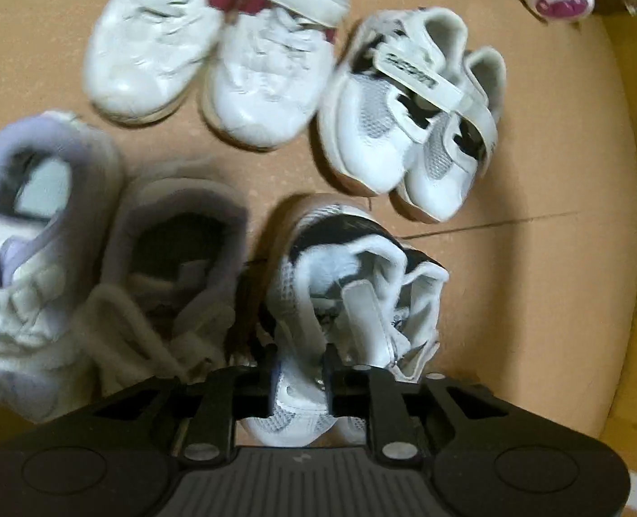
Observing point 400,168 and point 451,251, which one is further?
point 451,251

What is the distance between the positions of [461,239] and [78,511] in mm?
318

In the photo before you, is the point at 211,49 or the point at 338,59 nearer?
the point at 211,49

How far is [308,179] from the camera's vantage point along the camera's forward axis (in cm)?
21.0

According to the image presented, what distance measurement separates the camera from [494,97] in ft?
0.72

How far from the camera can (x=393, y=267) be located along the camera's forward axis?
163mm

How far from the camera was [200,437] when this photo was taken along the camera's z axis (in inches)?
2.43

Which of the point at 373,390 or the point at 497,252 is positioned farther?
the point at 497,252

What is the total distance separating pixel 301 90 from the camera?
0.16 metres

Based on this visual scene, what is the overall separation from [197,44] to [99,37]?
50 millimetres

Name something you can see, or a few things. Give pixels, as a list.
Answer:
- white-and-black mesh sneaker [348,296]

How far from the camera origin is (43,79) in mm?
122

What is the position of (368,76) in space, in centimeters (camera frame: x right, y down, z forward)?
(3.1, -10.8, 17.8)

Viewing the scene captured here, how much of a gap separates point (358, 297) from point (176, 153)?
12.4 centimetres

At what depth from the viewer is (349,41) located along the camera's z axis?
0.22 metres

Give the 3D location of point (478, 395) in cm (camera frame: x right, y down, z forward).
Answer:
(4.4, 3.7, 7.9)

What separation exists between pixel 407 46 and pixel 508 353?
374 millimetres

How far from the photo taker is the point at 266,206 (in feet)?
0.65
